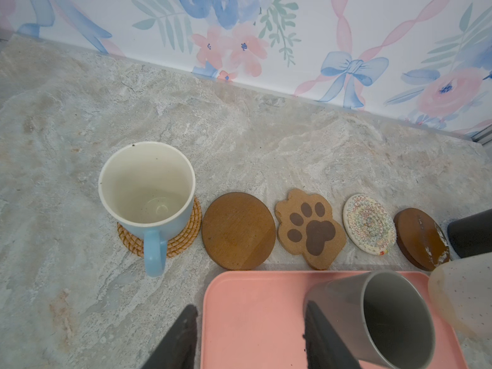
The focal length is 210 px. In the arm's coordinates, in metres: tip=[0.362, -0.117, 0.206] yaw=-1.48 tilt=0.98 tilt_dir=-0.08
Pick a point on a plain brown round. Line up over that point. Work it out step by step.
Plain brown round: pixel (237, 230)
Where the gripper would land: (207, 318)
Error right in the picture ≈ 0.033 m
Error up in the picture ≈ 0.102 m
Picture right, in the arm's axes = (cos(yaw), sin(yaw)) = (cos(-1.48), sin(-1.48)) = (0.091, -0.996)
Picture up, in the arm's axes = (-sin(yaw), cos(yaw)) = (0.996, 0.091)
Move = error right × picture right + error up × picture up = 0.033 × (0.091, -0.996) + 0.102 × (0.996, 0.091) = (0.105, -0.024) m
Target = tip + move = (0.362, -0.117) + (0.105, -0.024) = (0.467, -0.141) m
Length of the move = √(0.105² + (-0.024)²) = 0.108 m
Already lined up (within 0.02 m)? 0.108 ≥ 0.02, so no
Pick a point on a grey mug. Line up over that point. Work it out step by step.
Grey mug: pixel (388, 317)
Where the gripper would land: (207, 318)
Error right in the picture ≈ 0.200 m
Error up in the picture ≈ -0.001 m
Picture right, in the arm's axes = (cos(yaw), sin(yaw)) = (cos(-1.48), sin(-1.48)) = (0.091, -0.996)
Picture up, in the arm's axes = (-sin(yaw), cos(yaw)) = (0.996, 0.091)
Move = error right × picture right + error up × picture up = 0.200 × (0.091, -0.996) + (-0.001) × (0.996, 0.091) = (0.017, -0.199) m
Target = tip + move = (0.362, -0.117) + (0.017, -0.199) = (0.379, -0.316) m
Length of the move = √(0.017² + (-0.199)²) = 0.200 m
Already lined up (within 0.02 m)? 0.200 ≥ 0.02, so no
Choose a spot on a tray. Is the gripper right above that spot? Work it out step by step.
Tray: pixel (245, 359)
Where the gripper would land: (207, 318)
Error right in the picture ≈ 0.049 m
Error up in the picture ≈ -0.041 m
Picture right, in the arm's axes = (cos(yaw), sin(yaw)) = (cos(-1.48), sin(-1.48)) = (0.091, -0.996)
Picture up, in the arm's axes = (-sin(yaw), cos(yaw)) = (0.996, 0.091)
Move = error right × picture right + error up × picture up = 0.049 × (0.091, -0.996) + (-0.041) × (0.996, 0.091) = (-0.036, -0.053) m
Target = tip + move = (0.362, -0.117) + (-0.036, -0.053) = (0.326, -0.170) m
Length of the move = √((-0.036)² + (-0.053)²) = 0.064 m
Lined up (within 0.02 m)? 0.064 ≥ 0.02, so no
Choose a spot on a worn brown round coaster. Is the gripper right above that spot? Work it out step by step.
Worn brown round coaster: pixel (420, 238)
Where the gripper would land: (207, 318)
Error right in the picture ≈ 0.372 m
Error up in the picture ≈ 0.115 m
Picture right, in the arm's axes = (cos(yaw), sin(yaw)) = (cos(-1.48), sin(-1.48)) = (0.091, -0.996)
Picture up, in the arm's axes = (-sin(yaw), cos(yaw)) = (0.996, 0.091)
Move = error right × picture right + error up × picture up = 0.372 × (0.091, -0.996) + 0.115 × (0.996, 0.091) = (0.148, -0.360) m
Target = tip + move = (0.362, -0.117) + (0.148, -0.360) = (0.510, -0.477) m
Length of the move = √(0.148² + (-0.360)²) = 0.389 m
Lined up (within 0.02 m)? 0.389 ≥ 0.02, so no
